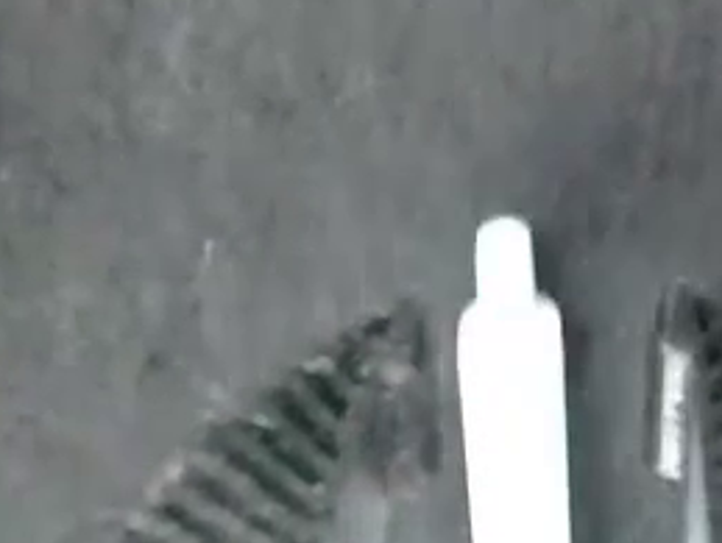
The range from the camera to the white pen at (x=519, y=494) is 129 mm.
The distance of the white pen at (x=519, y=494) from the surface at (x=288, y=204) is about 39 mm.
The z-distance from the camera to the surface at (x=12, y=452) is 156 mm.
